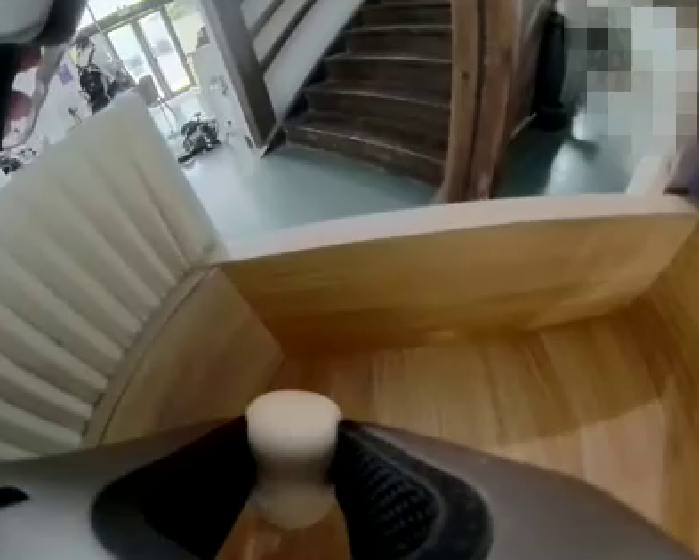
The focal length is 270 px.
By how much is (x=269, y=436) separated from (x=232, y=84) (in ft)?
6.26

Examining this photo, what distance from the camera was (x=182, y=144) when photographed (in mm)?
1907

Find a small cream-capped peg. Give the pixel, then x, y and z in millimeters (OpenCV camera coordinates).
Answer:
(290, 447), at (-19, 61, 85)

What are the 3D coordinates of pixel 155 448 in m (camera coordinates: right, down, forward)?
(-0.053, 0.049, 0.055)

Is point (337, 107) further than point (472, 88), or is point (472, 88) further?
point (337, 107)

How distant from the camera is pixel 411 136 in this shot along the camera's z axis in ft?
4.07

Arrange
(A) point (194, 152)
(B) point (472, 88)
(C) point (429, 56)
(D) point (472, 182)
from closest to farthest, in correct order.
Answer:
(B) point (472, 88), (D) point (472, 182), (C) point (429, 56), (A) point (194, 152)

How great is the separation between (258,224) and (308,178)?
1.281ft

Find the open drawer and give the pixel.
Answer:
(580, 365)

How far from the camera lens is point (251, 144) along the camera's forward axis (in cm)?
166.4

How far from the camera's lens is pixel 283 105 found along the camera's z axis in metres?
1.58

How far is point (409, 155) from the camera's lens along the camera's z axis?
3.800ft

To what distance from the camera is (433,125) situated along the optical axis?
3.883 feet

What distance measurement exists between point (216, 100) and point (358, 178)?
156.4 centimetres

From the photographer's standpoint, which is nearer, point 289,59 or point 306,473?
point 306,473

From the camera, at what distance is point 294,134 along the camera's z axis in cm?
156.7

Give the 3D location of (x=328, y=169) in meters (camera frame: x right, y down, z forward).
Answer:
(-0.103, -0.600, 1.398)

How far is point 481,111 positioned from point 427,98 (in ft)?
2.11

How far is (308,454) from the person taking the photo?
8.7 cm
